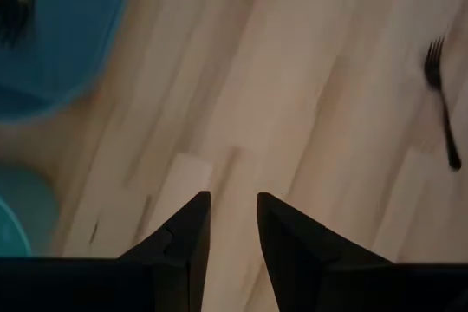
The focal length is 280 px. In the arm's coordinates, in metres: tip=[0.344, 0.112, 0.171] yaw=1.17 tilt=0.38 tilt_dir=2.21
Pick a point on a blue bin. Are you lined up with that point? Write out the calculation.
Blue bin: pixel (0, 83)
Spot straight below the gripper: (188, 173)
Error right in the image ≈ -0.163 m
Error up in the image ≈ 0.082 m
Image right, in the arm's axes = (cos(yaw), sin(yaw)) = (cos(1.17), sin(1.17)) = (0.390, 0.921)
Image up, in the arm's axes = (-sin(yaw), cos(yaw)) = (-0.921, 0.390)
Move = error right × image right + error up × image up = -0.163 × (0.390, 0.921) + 0.082 × (-0.921, 0.390) = (-0.139, -0.118) m
New position = tip + move = (0.344, 0.112) + (-0.139, -0.118) = (0.205, -0.006) m
Length of the move = √((-0.139)² + (-0.118)²) = 0.182 m
Lined up (within 0.02 m)? 0.182 ≥ 0.02, so no
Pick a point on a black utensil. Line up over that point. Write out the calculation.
Black utensil: pixel (12, 17)
Spot straight below the gripper: (188, 173)
Error right in the image ≈ -0.152 m
Error up in the image ≈ 0.138 m
Image right, in the arm's axes = (cos(yaw), sin(yaw)) = (cos(1.17), sin(1.17)) = (0.390, 0.921)
Image up, in the arm's axes = (-sin(yaw), cos(yaw)) = (-0.921, 0.390)
Move = error right × image right + error up × image up = -0.152 × (0.390, 0.921) + 0.138 × (-0.921, 0.390) = (-0.186, -0.086) m
New position = tip + move = (0.344, 0.112) + (-0.186, -0.086) = (0.158, 0.026) m
Length of the move = √((-0.186)² + (-0.086)²) = 0.205 m
Lined up to begin with (within 0.02 m)? 0.205 ≥ 0.02, so no
